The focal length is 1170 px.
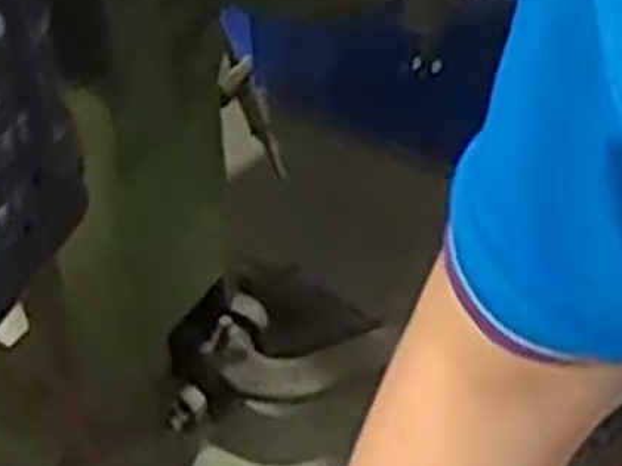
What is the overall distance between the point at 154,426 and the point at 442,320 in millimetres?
987

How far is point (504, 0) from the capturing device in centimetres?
169.4

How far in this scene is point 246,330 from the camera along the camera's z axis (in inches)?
57.20

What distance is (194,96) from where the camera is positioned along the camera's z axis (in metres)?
1.21

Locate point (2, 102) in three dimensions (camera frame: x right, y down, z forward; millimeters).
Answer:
(-195, -82, 736)

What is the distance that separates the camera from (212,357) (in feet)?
4.65

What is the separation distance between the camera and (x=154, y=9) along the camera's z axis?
3.408ft

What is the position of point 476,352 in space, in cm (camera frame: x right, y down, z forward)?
(5.9, 4.3, 42.2)

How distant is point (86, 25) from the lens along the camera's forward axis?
1.00 meters

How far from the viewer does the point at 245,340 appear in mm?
1438

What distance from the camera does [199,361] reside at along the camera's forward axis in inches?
55.36

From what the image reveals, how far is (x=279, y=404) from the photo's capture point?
1.45 m

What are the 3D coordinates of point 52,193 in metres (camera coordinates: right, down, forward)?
(-0.187, -0.029, 0.847)
